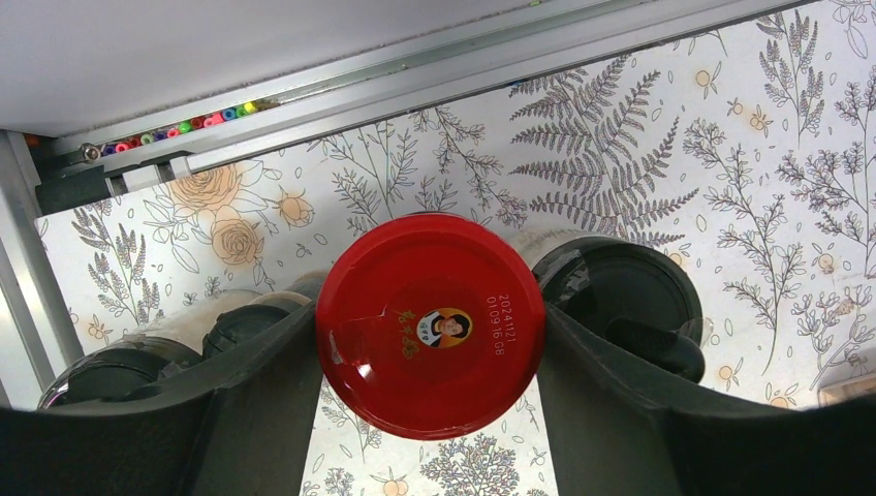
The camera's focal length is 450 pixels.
Q1. 4 cm wide hole, the red lid near (430, 307) pass or not
Answer in JSON.
A1. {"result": false}

